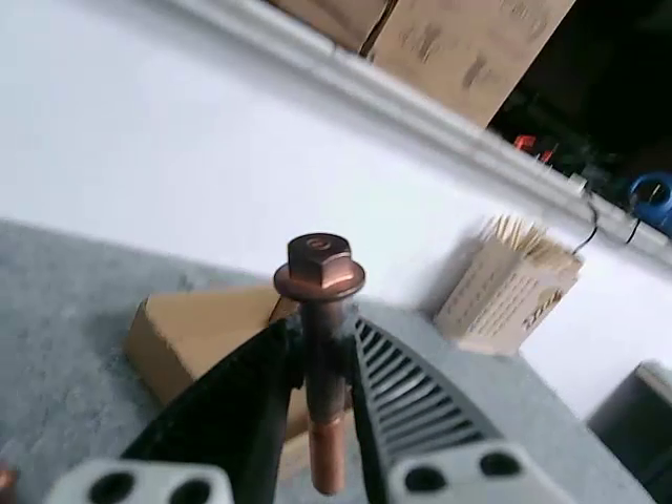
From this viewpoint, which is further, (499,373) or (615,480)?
(499,373)

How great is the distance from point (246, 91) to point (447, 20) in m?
0.21

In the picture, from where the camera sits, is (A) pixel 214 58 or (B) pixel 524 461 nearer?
(B) pixel 524 461

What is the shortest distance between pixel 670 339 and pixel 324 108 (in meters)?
0.92

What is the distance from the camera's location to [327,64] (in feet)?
1.41

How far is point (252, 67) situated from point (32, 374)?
299 millimetres

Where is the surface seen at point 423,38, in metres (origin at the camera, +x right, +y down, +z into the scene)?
(0.086, -0.211, 0.469)

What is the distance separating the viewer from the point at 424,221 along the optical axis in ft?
1.96

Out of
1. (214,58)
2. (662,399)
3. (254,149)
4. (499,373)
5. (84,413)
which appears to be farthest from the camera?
(662,399)

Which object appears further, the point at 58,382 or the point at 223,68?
the point at 223,68

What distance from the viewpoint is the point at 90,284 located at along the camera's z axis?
411 millimetres

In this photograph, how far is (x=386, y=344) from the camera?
0.11 metres

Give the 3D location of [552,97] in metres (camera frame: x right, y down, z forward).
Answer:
(0.350, -0.250, 0.767)

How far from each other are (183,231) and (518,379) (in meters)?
0.50

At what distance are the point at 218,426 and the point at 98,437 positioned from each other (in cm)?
25.7

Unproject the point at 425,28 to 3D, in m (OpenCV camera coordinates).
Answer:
(0.088, -0.218, 0.464)

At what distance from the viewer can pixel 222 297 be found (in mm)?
403

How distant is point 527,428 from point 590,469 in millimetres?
85

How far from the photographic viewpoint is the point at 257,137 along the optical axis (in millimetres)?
464

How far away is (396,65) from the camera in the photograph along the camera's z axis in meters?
0.48

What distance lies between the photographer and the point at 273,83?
441 mm

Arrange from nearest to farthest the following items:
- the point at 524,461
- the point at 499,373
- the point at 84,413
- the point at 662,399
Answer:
the point at 524,461
the point at 84,413
the point at 499,373
the point at 662,399

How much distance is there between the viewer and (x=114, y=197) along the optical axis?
450 millimetres
